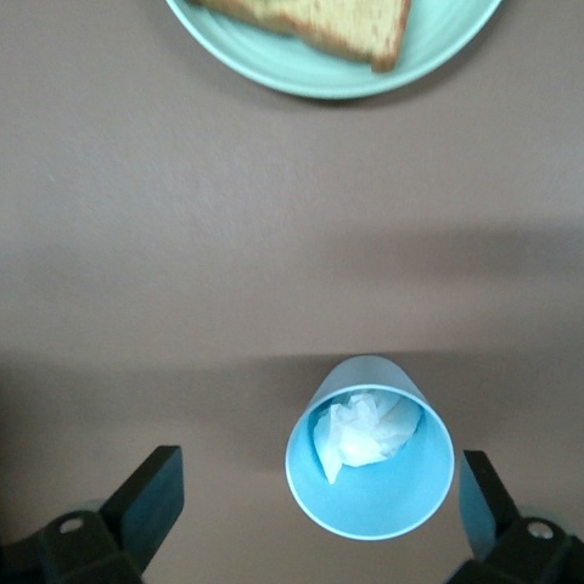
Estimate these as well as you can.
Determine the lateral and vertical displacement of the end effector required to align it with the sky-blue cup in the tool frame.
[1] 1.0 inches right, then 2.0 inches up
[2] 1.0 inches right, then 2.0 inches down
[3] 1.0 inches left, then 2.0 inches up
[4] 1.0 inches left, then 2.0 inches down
2
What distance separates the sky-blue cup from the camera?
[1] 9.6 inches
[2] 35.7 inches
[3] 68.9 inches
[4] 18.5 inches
1
